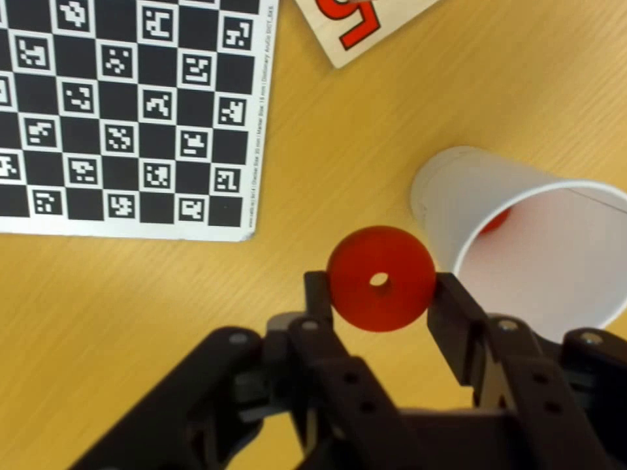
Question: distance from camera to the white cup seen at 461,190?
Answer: Approximately 0.234 m.

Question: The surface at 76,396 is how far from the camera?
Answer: Approximately 0.346 m.

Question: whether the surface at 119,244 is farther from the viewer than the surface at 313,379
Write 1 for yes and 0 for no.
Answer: 1

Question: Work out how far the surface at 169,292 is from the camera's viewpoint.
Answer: Approximately 0.318 m.

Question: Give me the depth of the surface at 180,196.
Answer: Approximately 0.280 m.

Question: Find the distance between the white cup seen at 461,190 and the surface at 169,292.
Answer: Approximately 0.197 m.

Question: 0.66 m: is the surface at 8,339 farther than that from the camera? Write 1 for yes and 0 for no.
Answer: 0

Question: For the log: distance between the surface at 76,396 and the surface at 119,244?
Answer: Approximately 0.133 m.

